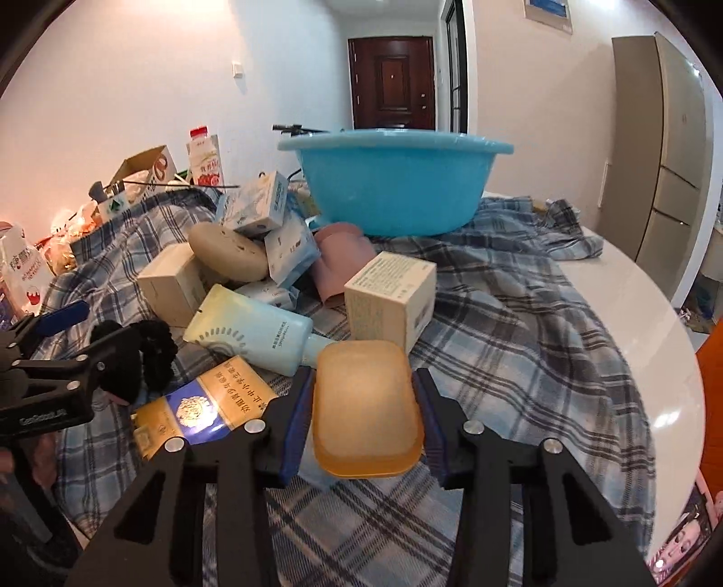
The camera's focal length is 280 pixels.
1. i need the depth for the pale blue tube near x=253, y=329
(1) 10 cm
(2) 17 cm
(3) 6 cm
(4) 3 cm
(2)
2. Which is nearer to us in this shot, the blue plastic basin near x=393, y=180 or the amber translucent soap box near x=368, y=406?
(1) the blue plastic basin
(2) the amber translucent soap box
(2)
3. Can you tell how far point x=348, y=269 is from the camera?
(1) 47 cm
(2) 23 cm
(3) 97 cm
(4) 11 cm
(2)
4. Which object has the greater depth, the plaid cloth near x=497, y=316 or point x=453, y=235?
(1) the plaid cloth near x=497, y=316
(2) point x=453, y=235
(2)
5. Is point x=315, y=399 nearer the camera than point x=411, y=237, or is it the reverse?
(1) point x=411, y=237
(2) point x=315, y=399
(2)
6. Length of the straight line joining the pale blue tube near x=253, y=329 and the amber translucent soap box near x=368, y=406?
(1) 2 cm
(2) 4 cm
(3) 6 cm
(4) 11 cm
(4)
7. distance from camera to point x=144, y=300?
(1) 14 cm
(2) 8 cm
(3) 22 cm
(4) 5 cm
(3)
8. What's the range from the camera to point x=430, y=157?
(1) 38 cm
(2) 22 cm
(2)
